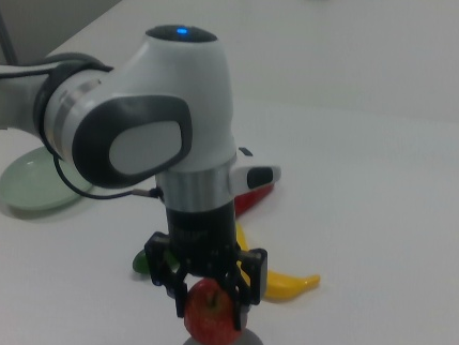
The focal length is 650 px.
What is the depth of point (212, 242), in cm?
68.0
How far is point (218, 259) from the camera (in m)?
0.710
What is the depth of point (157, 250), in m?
0.744
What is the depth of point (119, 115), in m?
0.556
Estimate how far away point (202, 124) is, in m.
0.613
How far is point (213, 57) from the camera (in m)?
0.601
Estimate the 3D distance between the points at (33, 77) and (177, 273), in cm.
27.1
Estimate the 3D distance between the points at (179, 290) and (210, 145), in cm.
22.0
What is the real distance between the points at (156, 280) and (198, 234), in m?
0.120
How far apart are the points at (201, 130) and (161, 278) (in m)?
0.226
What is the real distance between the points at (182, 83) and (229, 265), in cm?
22.8
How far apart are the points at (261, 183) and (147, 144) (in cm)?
16.2
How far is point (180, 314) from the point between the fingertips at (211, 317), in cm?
3.7
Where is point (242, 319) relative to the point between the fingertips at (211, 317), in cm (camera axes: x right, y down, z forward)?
3.6, -0.5, -2.6
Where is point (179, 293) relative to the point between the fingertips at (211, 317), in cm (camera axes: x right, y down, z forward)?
-3.7, -3.2, -1.0
